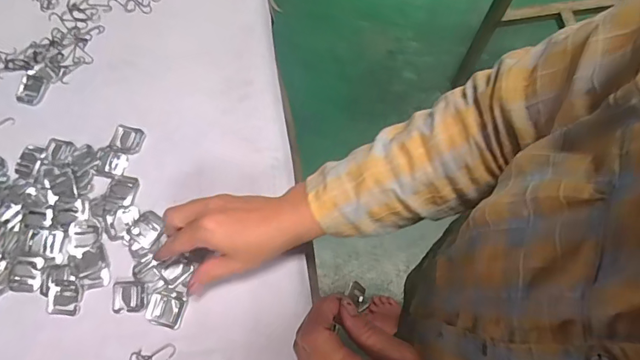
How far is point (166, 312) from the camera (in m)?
0.43
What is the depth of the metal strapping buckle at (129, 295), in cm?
44.2
